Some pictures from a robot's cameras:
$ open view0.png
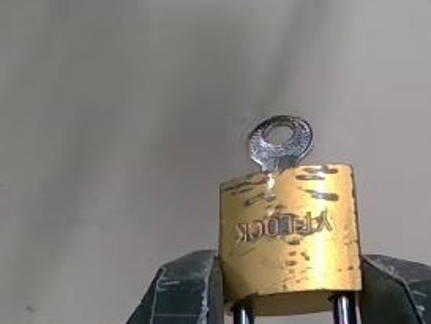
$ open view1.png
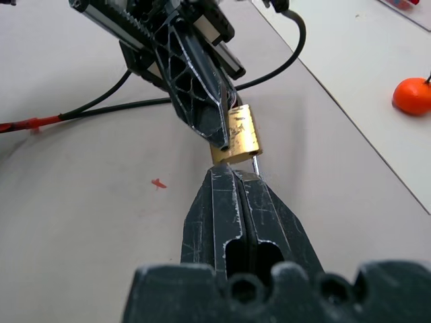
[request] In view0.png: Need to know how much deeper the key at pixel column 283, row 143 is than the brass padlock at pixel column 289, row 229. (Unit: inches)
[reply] 1 in
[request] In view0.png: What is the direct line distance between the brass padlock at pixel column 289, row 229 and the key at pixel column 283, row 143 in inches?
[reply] 1 in
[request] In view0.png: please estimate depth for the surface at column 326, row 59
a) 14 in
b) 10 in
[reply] b
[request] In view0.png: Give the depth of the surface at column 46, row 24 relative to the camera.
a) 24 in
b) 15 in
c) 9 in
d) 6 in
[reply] c
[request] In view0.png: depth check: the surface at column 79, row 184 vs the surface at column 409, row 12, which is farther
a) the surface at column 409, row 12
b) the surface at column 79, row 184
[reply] a
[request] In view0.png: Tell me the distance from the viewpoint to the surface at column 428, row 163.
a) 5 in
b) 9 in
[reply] b
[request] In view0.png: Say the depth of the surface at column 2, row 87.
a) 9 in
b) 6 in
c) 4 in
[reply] a
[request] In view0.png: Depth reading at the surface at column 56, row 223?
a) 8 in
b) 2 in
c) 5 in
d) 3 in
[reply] a
